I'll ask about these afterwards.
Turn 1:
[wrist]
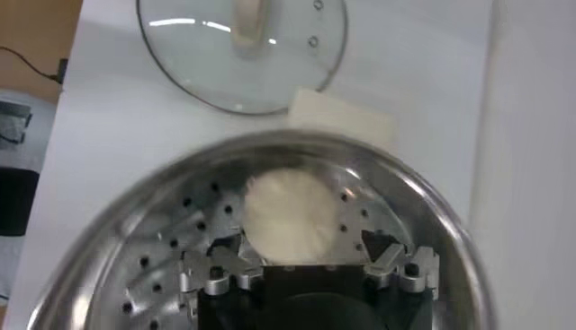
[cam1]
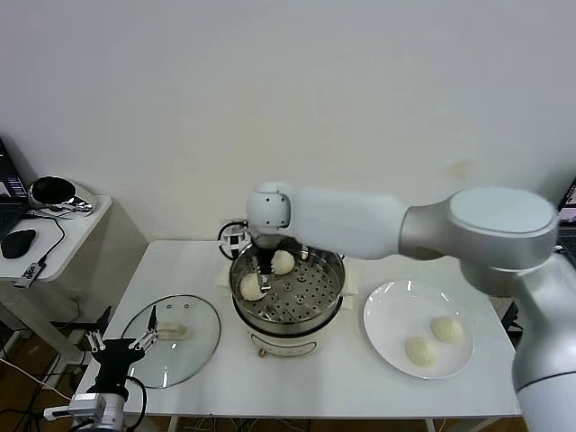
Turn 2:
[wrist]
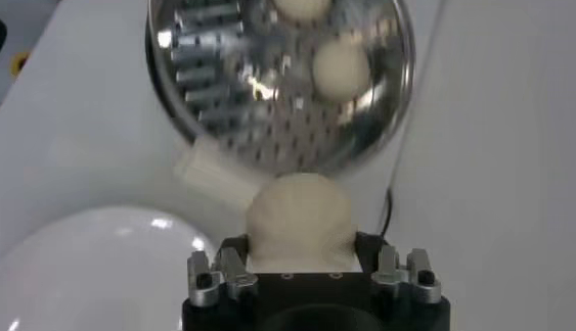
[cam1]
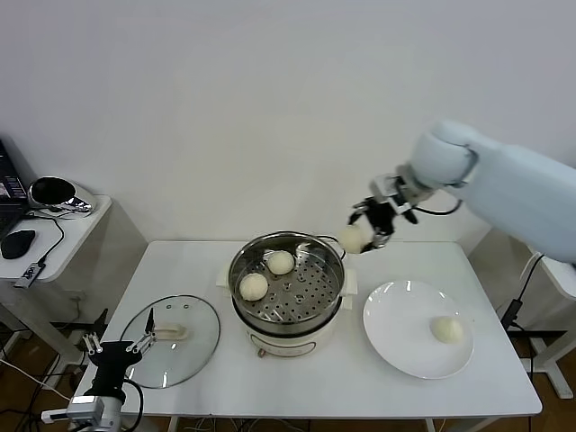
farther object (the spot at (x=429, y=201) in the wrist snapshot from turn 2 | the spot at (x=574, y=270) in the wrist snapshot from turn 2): The spot at (x=429, y=201) in the wrist snapshot from turn 2
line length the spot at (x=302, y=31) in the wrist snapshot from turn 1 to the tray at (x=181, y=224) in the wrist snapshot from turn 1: 13 inches
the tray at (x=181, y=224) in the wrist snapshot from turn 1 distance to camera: 9 inches
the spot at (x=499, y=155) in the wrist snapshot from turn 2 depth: 19 inches
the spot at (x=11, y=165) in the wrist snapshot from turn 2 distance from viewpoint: 16 inches
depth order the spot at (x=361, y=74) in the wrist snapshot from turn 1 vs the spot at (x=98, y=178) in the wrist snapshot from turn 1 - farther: The spot at (x=361, y=74) in the wrist snapshot from turn 1
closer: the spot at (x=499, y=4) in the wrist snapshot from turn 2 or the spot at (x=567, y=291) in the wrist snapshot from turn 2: The spot at (x=567, y=291) in the wrist snapshot from turn 2
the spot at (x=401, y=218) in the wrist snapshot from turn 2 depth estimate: 23 inches
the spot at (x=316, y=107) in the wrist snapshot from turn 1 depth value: 9 inches
